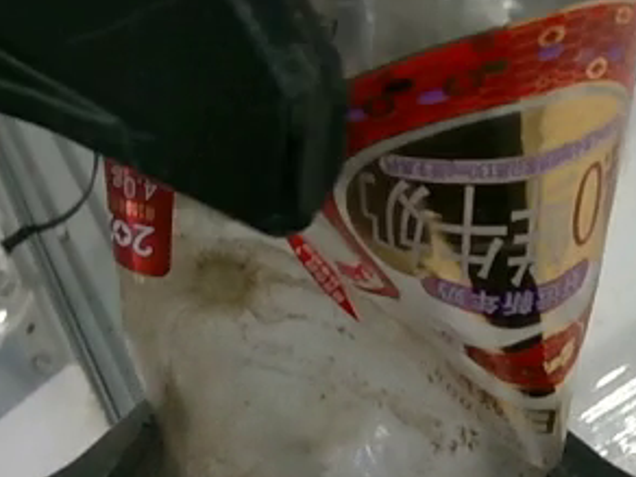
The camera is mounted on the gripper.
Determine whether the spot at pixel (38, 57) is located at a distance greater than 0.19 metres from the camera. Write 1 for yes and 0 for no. 0
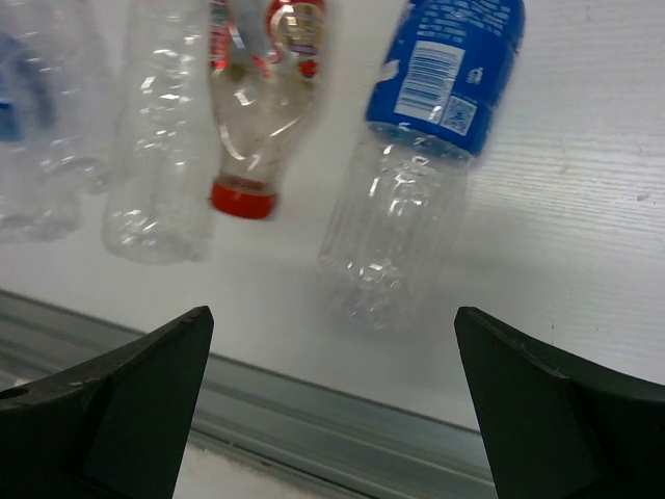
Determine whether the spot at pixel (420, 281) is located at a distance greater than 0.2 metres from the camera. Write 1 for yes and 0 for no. 1
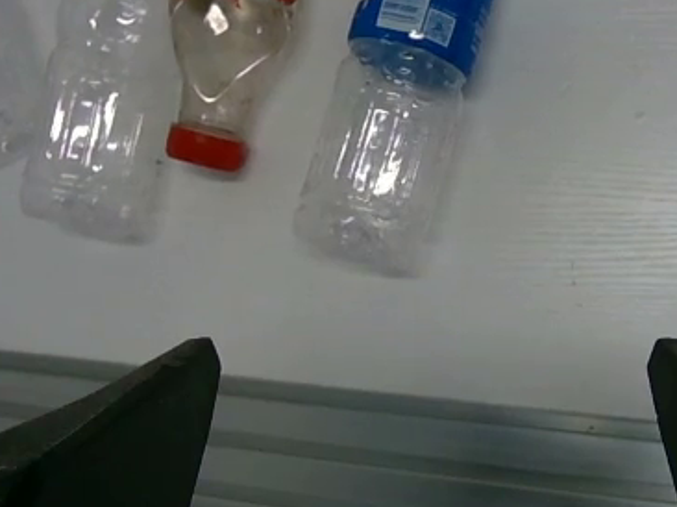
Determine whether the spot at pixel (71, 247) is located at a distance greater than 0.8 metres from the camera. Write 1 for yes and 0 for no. 0
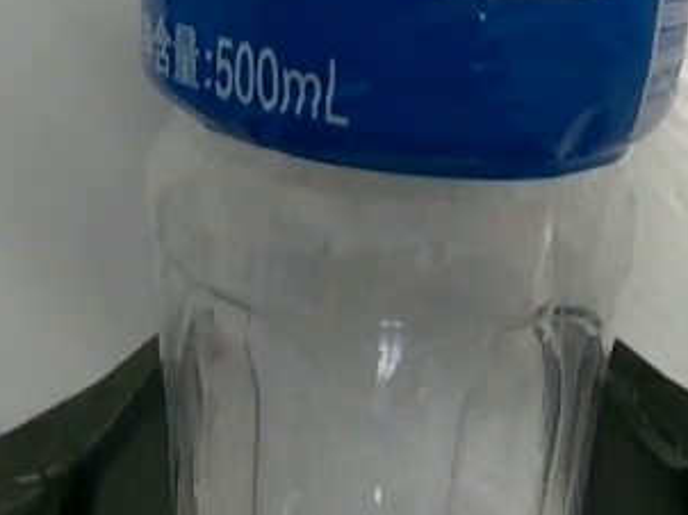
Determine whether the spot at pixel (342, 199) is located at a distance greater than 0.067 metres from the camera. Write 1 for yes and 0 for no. 1
